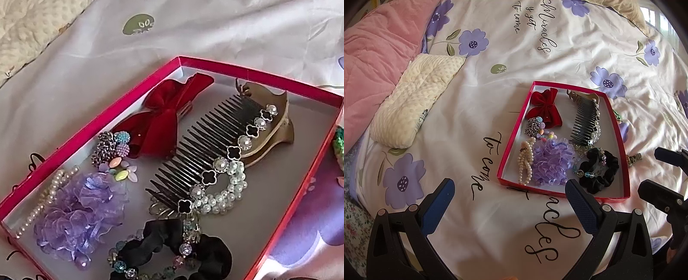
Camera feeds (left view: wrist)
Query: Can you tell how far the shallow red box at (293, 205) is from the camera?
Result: Roughly 0.197 m.
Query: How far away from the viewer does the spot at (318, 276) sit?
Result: Roughly 0.194 m.
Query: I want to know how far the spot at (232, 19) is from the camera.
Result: Roughly 0.429 m.
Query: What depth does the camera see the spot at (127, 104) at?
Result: Roughly 0.345 m.
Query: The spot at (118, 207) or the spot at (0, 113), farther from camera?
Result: The spot at (0, 113).
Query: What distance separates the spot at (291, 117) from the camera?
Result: Roughly 0.304 m.
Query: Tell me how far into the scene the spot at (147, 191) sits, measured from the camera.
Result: Roughly 0.261 m.
